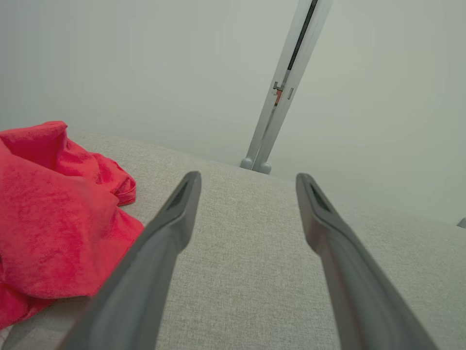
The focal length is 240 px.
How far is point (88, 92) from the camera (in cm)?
70.2
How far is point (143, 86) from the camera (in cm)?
70.0
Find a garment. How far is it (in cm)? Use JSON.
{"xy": [22, 214], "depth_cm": 15.0}
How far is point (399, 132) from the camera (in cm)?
79.1
